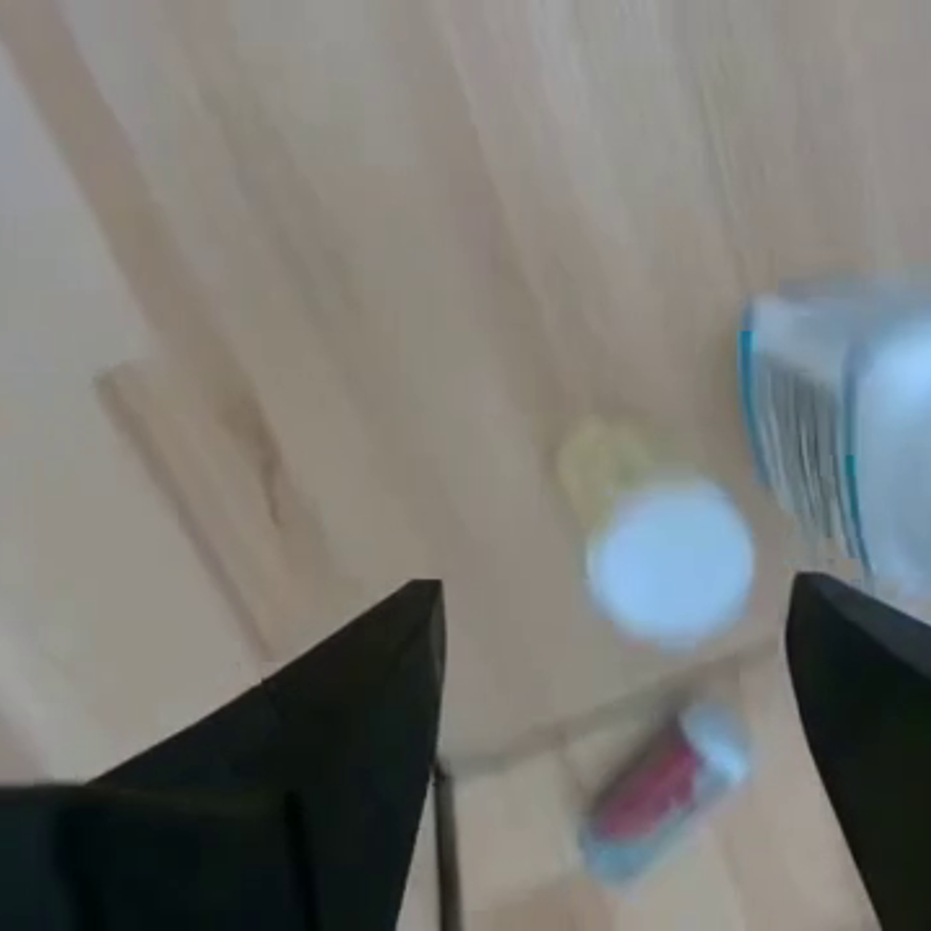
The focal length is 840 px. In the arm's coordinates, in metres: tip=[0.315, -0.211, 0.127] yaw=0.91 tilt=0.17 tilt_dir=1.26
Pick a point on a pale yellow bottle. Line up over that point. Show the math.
Pale yellow bottle: at (671, 544)
Where the gripper would land: (526, 440)
Offset right in the picture ≈ 0.015 m
Offset up in the picture ≈ -0.001 m
Picture right, in the arm's axes = (cos(yaw), sin(yaw)) = (cos(0.91), sin(0.91)) = (0.614, 0.790)
Picture up, in the arm's axes = (-sin(yaw), cos(yaw)) = (-0.790, 0.614)
Move = offset right × picture right + offset up × picture up = 0.015 × (0.614, 0.790) + (-0.001) × (-0.790, 0.614) = (0.010, 0.011) m
New position = tip + move = (0.315, -0.211) + (0.010, 0.011) = (0.325, -0.200) m
Distance to move = √(0.010² + 0.011²) = 0.015 m
Lined up before moving (within 0.02 m)? 0.015 < 0.02, so yes
